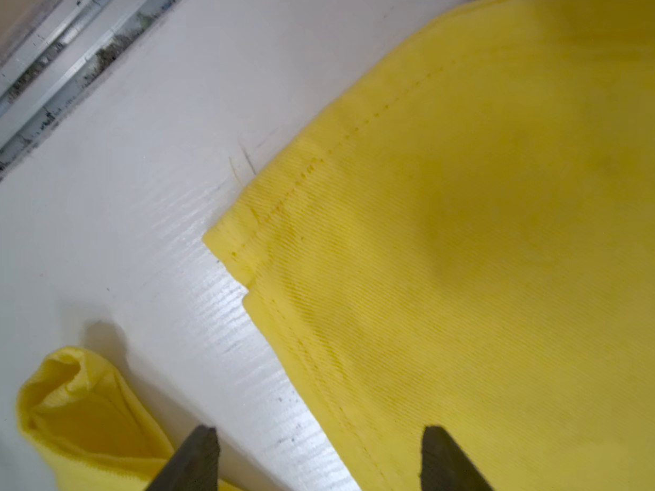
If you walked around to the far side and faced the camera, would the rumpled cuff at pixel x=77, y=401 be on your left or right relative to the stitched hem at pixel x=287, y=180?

right

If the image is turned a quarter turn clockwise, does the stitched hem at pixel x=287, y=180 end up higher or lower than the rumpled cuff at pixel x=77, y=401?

lower

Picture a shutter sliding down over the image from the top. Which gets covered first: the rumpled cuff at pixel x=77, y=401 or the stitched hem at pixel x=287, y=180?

the stitched hem

